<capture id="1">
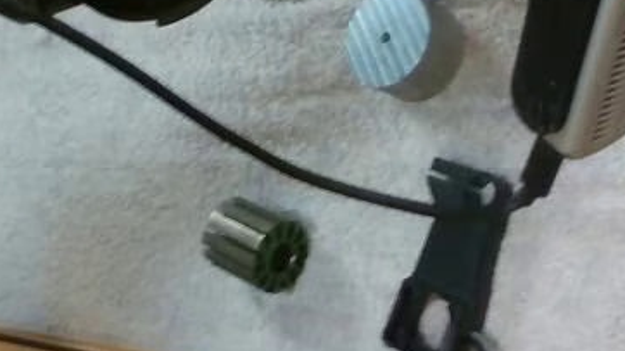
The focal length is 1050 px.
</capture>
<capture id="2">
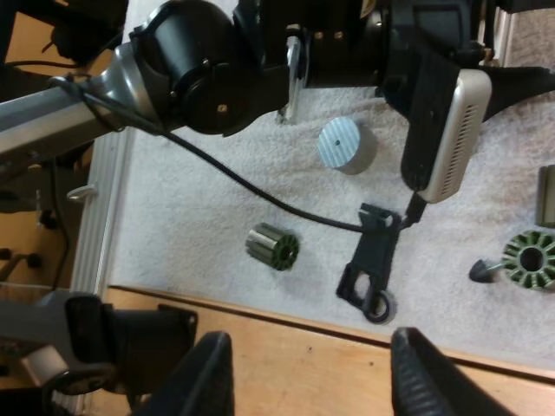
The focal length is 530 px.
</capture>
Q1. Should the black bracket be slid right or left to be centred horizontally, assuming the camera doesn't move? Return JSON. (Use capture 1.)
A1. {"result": "left"}

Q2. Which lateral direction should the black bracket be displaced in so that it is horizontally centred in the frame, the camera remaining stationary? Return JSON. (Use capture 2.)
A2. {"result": "left"}

